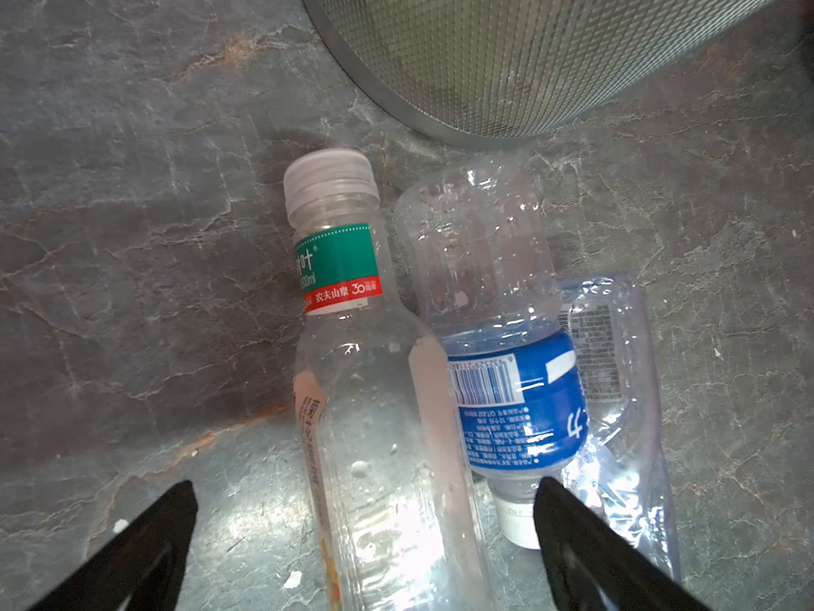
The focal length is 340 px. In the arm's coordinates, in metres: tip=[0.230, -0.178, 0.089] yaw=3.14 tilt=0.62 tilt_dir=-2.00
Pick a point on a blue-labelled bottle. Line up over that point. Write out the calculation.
Blue-labelled bottle: pixel (468, 215)
Spot straight below the gripper: (341, 460)
Offset right in the image: about 0.054 m
Offset up in the image: about 0.089 m
Image right, in the arm's axes = (cos(yaw), sin(yaw)) = (cos(3.14), sin(3.14)) = (-1.000, 0.002)
Image up, in the arm's axes = (-sin(yaw), cos(yaw)) = (-0.002, -1.000)
Move = offset right * image right + offset up * image up = 0.054 * (-1.000, 0.002) + 0.089 * (-0.002, -1.000) = (-0.054, -0.089) m
New position = tip + move = (0.230, -0.178) + (-0.054, -0.089) = (0.176, -0.267) m
Distance to move = sqrt((-0.054)^2 + (-0.089)^2) = 0.104 m
Lined up before moving (within 0.02 m)? 0.104 >= 0.02, so no
